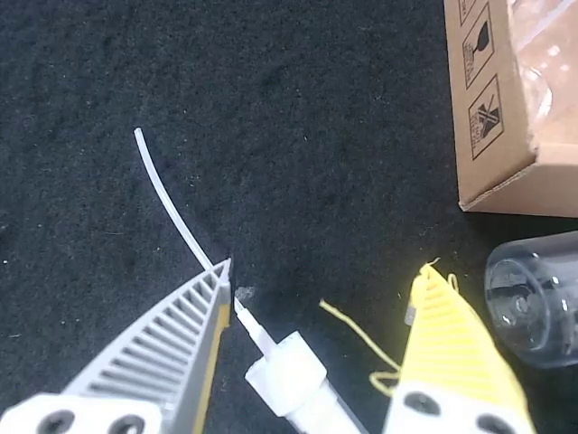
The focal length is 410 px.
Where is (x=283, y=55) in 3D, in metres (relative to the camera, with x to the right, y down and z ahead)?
(0.002, -0.074, 0.195)

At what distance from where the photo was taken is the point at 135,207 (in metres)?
0.17

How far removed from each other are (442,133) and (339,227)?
0.211ft

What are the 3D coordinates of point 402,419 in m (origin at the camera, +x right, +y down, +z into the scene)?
(0.023, 0.038, 0.075)

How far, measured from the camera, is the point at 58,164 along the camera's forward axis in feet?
0.58

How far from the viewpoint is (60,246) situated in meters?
0.17

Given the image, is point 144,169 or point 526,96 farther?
point 144,169

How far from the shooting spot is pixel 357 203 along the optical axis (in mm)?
171

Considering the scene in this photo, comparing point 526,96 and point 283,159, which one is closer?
point 526,96

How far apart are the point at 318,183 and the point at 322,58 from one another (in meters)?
0.06

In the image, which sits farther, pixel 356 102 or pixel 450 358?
pixel 356 102

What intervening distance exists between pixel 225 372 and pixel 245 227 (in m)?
0.06

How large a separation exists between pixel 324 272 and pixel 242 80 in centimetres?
9.6

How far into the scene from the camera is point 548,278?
12.7 centimetres

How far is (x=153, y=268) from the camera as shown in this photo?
16.2 cm

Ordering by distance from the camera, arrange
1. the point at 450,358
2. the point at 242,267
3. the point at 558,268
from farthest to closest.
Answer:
the point at 242,267 > the point at 558,268 > the point at 450,358

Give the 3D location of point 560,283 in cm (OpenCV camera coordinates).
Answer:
(8.6, 2.2, 12.5)

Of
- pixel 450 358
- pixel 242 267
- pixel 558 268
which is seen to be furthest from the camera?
pixel 242 267

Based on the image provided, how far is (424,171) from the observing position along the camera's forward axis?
0.18 meters

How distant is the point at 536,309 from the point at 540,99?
107 millimetres

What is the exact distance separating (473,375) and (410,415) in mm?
21

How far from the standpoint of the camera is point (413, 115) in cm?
18.4

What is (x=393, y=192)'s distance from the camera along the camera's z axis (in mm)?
172
